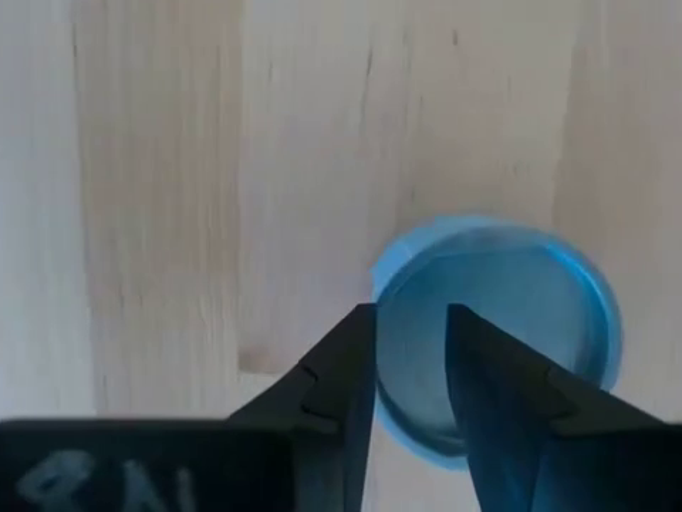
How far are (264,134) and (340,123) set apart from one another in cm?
2.2

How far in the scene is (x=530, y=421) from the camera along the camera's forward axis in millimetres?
65

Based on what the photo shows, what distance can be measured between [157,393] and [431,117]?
0.121 metres

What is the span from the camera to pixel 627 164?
13.2cm

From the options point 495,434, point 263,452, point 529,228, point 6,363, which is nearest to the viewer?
point 263,452

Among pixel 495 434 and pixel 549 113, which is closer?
pixel 495 434

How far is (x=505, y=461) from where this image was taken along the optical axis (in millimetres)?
74

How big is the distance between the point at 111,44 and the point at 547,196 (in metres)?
0.132

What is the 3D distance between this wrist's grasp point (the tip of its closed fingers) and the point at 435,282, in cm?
2.5

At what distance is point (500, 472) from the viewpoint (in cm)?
7.6

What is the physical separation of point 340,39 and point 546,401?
108 millimetres

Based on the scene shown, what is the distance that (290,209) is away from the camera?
0.138 metres

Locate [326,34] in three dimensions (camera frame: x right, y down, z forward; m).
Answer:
(-0.004, -0.061, 0.128)

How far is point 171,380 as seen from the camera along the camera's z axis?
0.494ft

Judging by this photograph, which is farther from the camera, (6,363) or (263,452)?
(6,363)

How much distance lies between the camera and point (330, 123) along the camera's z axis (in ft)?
0.436

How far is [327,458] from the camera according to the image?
5.2 cm

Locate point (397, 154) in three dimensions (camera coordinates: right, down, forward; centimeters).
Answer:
(1.6, -3.0, 13.4)

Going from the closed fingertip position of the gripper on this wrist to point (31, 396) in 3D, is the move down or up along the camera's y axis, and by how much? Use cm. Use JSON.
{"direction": "down", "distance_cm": 2.7}

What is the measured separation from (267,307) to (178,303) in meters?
0.028

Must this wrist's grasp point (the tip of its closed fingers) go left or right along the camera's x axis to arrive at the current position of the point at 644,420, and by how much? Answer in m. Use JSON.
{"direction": "right", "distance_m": 0.024}

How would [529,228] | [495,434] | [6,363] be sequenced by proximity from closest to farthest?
1. [495,434]
2. [529,228]
3. [6,363]

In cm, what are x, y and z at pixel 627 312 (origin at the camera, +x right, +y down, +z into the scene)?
(9.1, 1.8, 14.2)

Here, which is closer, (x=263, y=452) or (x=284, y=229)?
(x=263, y=452)

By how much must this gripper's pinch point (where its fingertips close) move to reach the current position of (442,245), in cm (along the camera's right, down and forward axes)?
(1.1, -2.1, 1.6)

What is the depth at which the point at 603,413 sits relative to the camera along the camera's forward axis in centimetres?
6.0
